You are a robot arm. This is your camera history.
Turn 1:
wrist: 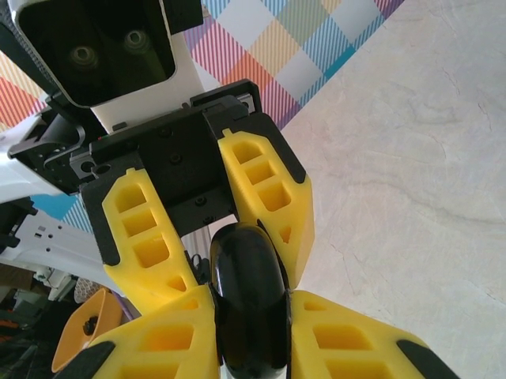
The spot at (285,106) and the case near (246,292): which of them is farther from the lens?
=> the spot at (285,106)
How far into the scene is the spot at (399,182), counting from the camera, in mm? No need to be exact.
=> 425 mm
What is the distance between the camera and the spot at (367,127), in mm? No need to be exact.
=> 520 mm
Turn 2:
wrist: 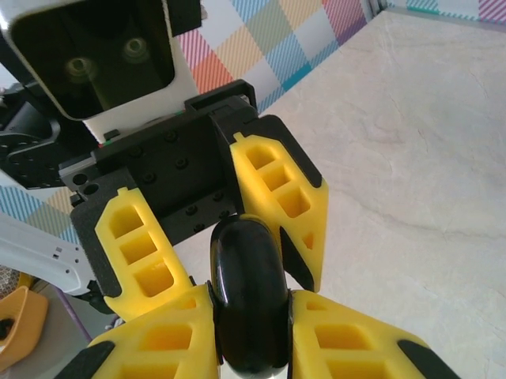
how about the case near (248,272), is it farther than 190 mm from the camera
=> no
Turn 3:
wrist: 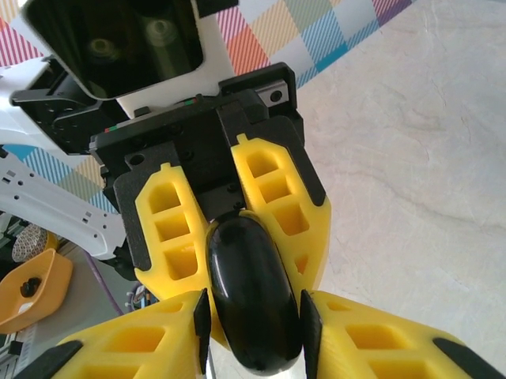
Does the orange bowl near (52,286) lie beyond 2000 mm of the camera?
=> no
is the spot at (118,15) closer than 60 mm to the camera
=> no
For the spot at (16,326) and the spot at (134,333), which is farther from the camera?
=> the spot at (16,326)
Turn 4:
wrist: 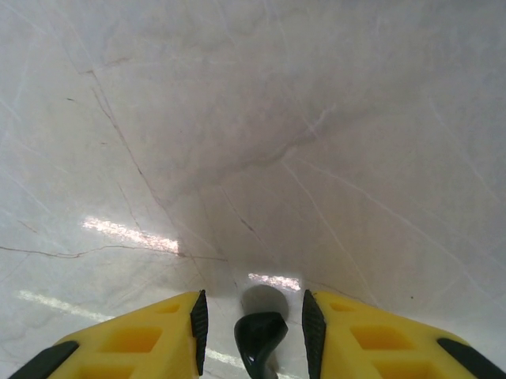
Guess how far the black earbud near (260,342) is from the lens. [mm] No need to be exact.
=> 94 mm
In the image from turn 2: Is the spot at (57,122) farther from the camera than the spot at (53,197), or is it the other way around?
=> the spot at (53,197)
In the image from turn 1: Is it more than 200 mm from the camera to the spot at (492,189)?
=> yes
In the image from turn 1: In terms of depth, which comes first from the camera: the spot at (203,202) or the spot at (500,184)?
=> the spot at (203,202)
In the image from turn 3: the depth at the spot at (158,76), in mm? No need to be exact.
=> 105 mm
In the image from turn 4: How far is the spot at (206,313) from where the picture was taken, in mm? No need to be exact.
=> 92 mm
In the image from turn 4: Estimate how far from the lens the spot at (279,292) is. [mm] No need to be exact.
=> 97 mm
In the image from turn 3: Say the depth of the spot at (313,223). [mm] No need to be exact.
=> 103 mm
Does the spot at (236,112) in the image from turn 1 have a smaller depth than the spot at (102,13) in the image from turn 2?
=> no
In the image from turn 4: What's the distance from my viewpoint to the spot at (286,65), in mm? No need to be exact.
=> 77 mm
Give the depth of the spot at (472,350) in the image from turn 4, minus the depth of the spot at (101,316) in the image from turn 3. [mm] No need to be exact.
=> -573 mm
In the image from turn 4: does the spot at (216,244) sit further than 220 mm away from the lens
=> no
